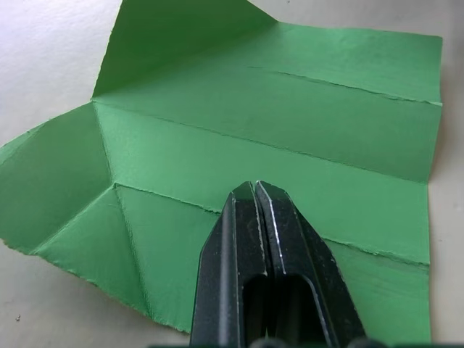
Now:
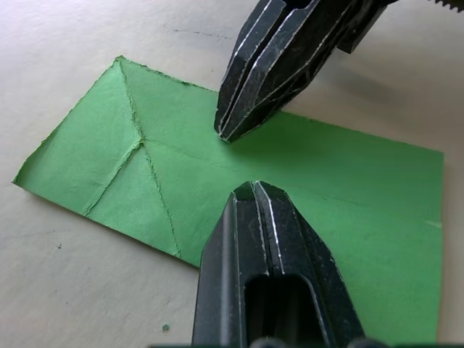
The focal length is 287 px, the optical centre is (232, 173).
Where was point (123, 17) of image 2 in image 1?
[88, 51]
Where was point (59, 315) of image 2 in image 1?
out of view
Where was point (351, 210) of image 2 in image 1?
hidden
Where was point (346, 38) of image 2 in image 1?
hidden
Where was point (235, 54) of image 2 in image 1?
moved
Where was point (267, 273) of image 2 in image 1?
on the gripper
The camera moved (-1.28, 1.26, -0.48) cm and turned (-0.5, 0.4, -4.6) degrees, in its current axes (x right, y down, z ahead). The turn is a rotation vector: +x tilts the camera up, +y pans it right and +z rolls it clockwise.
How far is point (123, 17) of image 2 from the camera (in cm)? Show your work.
In image 1: (88, 51)
Lens distortion: small
With the camera's turn undone = (88, 51) rotated by (0.5, -0.4, 4.6) degrees = (95, 36)
Parallax in x = 95 - 123 = -28 px
Pixels from centre = 95 - 232 = -137 px
Depth = (focal length * move right - pixels from centre * move ahead) / parallax = (287 * (-1.28) - (-137) * (-0.48)) / (-28) = (-367.36 - 65.76) / (-28) = -433.12 / (-28) = 15.5 cm
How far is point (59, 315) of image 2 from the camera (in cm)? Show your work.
In image 1: out of view, so can't triangulate
Depth: about 8.5 cm
